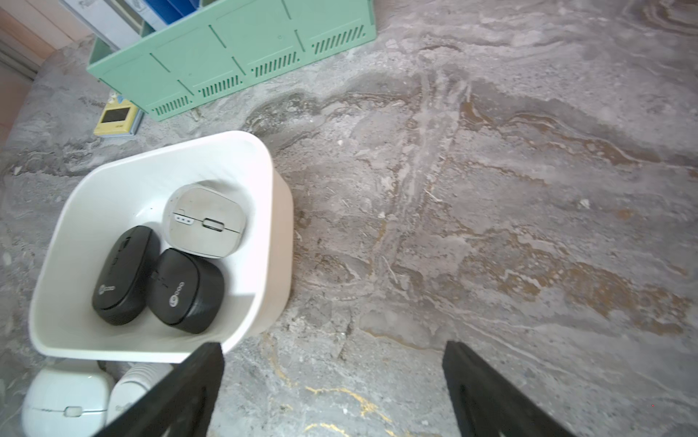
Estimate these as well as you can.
At which pixel can you see the counter, and how far away, in mm?
=> [491, 189], 197 mm
From this vantage point, how far off is the spot at [442, 373]? No need to be exact.
=> 172 mm.
